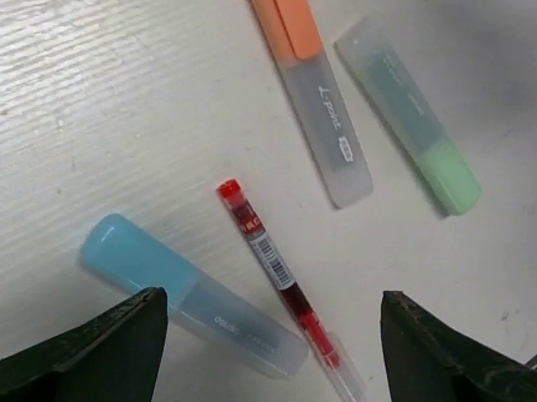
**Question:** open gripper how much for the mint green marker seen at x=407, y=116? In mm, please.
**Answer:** 23mm

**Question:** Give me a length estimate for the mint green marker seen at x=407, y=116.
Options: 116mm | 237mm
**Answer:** 116mm

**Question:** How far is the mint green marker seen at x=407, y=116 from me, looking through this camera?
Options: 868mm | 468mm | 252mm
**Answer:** 252mm

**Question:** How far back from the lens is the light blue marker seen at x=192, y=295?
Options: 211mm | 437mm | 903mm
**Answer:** 211mm

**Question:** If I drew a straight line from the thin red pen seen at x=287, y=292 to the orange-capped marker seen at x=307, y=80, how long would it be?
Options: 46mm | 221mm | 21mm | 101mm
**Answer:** 101mm

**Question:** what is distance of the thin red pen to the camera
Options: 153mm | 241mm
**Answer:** 241mm

